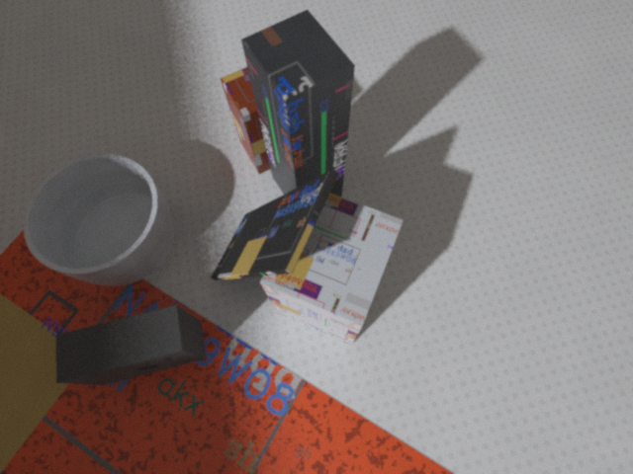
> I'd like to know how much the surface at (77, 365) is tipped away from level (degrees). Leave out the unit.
0
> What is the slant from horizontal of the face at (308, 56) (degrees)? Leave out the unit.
0
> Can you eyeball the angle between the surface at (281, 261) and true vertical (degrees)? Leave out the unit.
32
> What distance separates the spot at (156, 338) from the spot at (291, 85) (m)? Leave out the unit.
0.174
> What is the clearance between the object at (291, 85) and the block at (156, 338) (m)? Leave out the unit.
0.115
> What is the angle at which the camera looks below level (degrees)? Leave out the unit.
68
